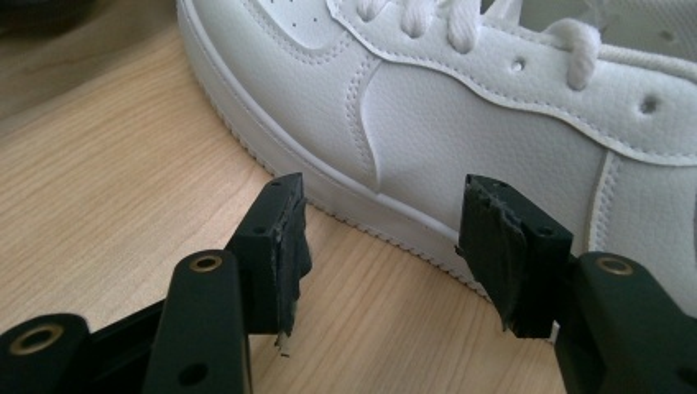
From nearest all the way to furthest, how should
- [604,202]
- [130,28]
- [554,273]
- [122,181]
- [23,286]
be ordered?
[554,273], [604,202], [23,286], [122,181], [130,28]

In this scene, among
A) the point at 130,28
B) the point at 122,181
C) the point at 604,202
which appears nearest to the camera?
the point at 604,202

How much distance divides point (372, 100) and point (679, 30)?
95 millimetres

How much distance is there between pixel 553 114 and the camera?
3.77 inches

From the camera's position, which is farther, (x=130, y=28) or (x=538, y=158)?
(x=130, y=28)

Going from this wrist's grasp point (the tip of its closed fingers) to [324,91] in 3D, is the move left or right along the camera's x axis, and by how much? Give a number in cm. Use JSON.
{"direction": "left", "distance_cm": 1.8}

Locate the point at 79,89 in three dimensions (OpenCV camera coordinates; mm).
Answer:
(-114, -46, 149)

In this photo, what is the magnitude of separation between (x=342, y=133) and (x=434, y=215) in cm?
4.4

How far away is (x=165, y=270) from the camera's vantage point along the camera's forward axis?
5.19 inches

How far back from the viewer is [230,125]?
0.510 ft

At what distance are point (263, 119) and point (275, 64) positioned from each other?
0.84 inches

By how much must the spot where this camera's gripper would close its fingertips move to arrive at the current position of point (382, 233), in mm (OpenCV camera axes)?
(4, 14, 42)

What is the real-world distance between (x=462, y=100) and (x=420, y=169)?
26 mm

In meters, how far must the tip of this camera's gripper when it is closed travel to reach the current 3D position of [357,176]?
0.023

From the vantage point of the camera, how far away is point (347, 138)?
125 millimetres

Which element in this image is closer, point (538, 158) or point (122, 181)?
point (538, 158)

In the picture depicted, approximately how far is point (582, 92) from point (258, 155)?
117mm

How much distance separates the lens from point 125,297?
12.5 cm

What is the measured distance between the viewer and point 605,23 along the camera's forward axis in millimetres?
118

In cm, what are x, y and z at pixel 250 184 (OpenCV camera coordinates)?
(-4.2, -0.5, 15.3)

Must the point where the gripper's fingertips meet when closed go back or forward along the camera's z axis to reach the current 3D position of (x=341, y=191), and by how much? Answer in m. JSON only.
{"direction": "forward", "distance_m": 0.028}

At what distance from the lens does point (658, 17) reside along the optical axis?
4.27 inches

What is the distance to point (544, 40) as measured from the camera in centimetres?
9.7

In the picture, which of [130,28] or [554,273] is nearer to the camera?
[554,273]

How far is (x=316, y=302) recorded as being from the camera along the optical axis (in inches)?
5.55

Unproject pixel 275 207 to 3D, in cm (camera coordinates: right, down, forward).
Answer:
(-1.8, 0.3, 8.6)

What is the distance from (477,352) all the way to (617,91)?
11.1cm
